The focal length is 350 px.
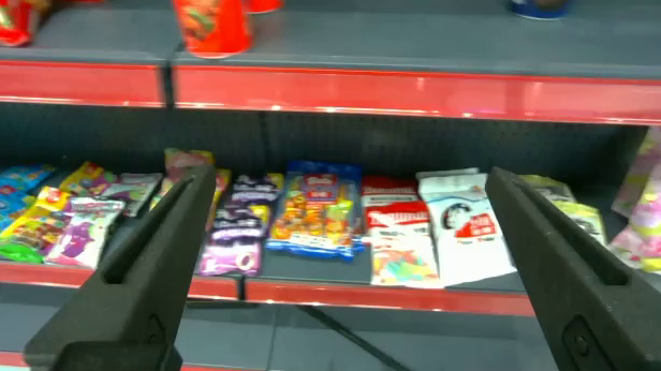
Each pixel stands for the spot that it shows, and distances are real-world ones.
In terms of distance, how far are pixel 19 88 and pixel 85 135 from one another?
1.552 feet

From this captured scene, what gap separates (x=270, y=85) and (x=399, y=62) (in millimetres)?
122

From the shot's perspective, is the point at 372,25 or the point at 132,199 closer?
the point at 372,25

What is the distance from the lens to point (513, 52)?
35.4 centimetres

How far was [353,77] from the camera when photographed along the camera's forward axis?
0.330 m

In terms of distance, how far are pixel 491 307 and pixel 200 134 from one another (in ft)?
2.193

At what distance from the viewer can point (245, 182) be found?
0.758 meters

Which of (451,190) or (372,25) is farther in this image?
(451,190)

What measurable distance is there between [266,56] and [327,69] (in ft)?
0.201

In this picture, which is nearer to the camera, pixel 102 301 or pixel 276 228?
pixel 102 301

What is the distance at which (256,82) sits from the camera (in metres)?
0.335

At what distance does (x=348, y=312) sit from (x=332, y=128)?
21.01 inches

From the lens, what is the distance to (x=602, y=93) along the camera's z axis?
0.324 meters

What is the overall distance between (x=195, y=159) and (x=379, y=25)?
0.534m

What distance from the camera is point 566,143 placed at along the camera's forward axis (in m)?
0.730

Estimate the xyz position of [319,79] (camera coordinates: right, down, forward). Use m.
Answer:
(-0.010, -0.098, 0.331)

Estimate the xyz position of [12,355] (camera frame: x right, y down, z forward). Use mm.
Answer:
(-782, 418, 852)

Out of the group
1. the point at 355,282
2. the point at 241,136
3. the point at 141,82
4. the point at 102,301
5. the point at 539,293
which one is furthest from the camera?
the point at 241,136

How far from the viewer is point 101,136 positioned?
77.8cm

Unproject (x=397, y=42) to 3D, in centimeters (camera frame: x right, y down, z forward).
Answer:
(6.9, -14.8, 36.8)

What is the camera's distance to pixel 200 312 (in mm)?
963

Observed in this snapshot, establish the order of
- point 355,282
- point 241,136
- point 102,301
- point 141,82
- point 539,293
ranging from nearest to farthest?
point 102,301 → point 539,293 → point 141,82 → point 355,282 → point 241,136

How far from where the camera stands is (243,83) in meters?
0.336
